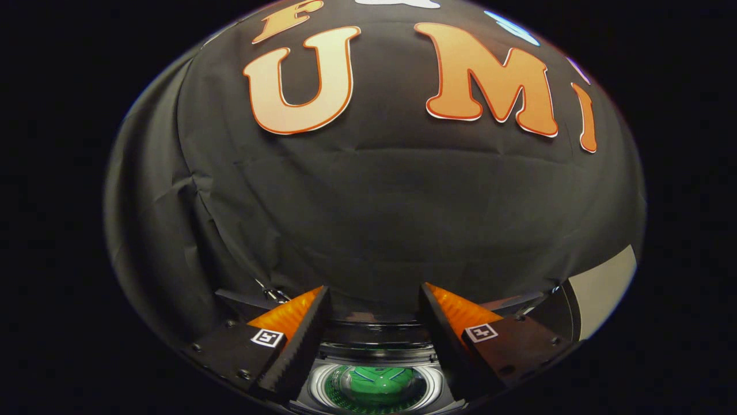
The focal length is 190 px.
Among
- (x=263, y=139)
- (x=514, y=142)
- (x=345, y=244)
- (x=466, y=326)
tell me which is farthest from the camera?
(x=345, y=244)

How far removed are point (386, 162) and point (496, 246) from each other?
0.437m

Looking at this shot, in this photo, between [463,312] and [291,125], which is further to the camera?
[291,125]

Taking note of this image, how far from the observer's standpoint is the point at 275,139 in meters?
0.411

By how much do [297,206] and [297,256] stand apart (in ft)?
0.809

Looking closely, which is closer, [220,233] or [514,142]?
[514,142]

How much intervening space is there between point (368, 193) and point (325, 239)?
0.227 m

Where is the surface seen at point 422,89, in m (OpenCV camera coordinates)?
(0.102, -0.287, 0.295)

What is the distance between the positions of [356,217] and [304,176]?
0.186 metres

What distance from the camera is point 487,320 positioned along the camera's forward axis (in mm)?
73

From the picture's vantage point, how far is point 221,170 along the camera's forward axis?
0.441 m

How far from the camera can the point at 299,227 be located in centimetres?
55.5

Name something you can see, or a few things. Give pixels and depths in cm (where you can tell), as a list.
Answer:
- green garment (377, 383)
- raised lid (373, 334)
- washing machine (373, 358)
- black cloth wall (373, 201): 46.5 cm

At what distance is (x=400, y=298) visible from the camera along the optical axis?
2.148ft

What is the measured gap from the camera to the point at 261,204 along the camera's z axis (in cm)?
53.8

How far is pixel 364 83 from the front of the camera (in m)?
0.304

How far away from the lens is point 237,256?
556 mm

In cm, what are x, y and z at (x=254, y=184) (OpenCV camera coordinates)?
(-38.0, -9.4, 49.6)
